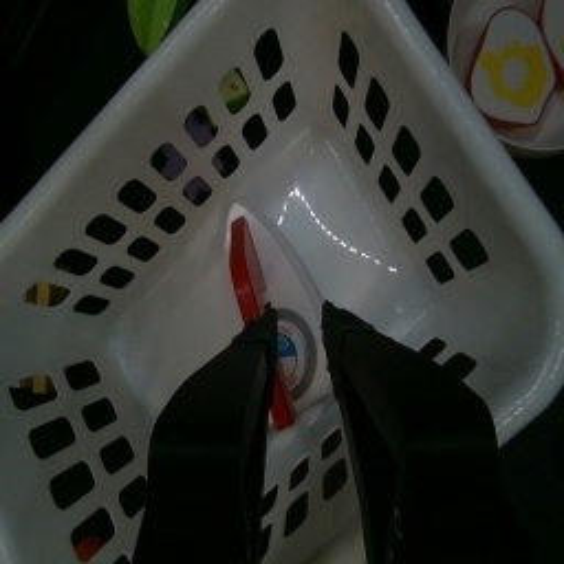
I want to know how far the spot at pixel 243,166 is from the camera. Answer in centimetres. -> 26.7 centimetres
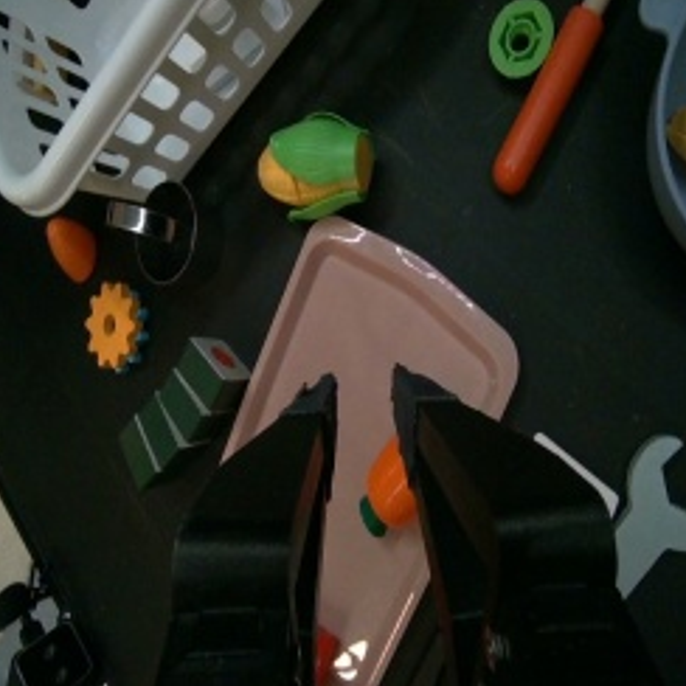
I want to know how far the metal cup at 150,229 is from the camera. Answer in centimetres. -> 29.7 centimetres
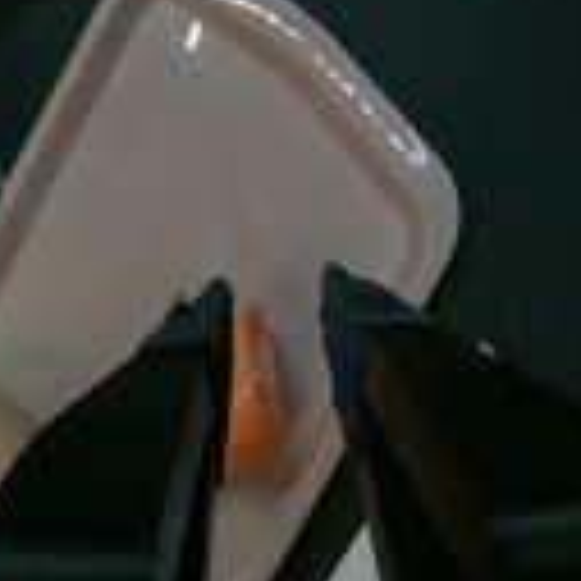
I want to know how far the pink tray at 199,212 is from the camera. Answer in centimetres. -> 27.9 centimetres
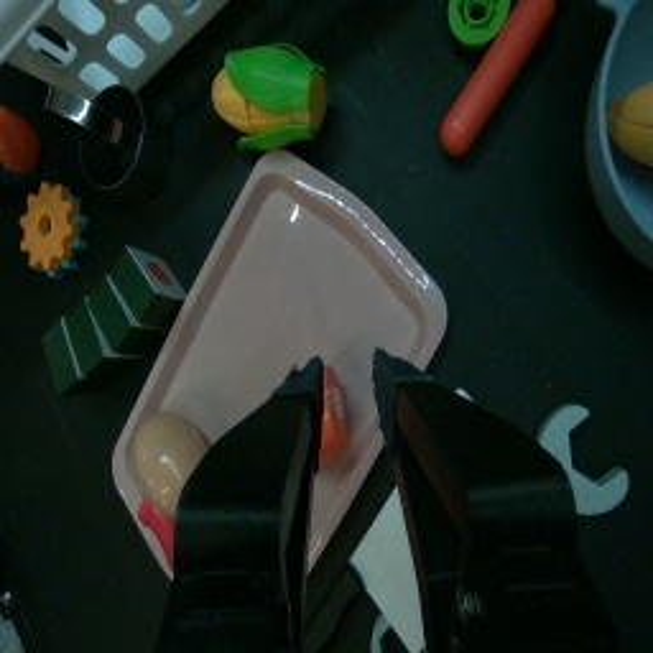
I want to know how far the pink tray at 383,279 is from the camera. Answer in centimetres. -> 25.6 centimetres
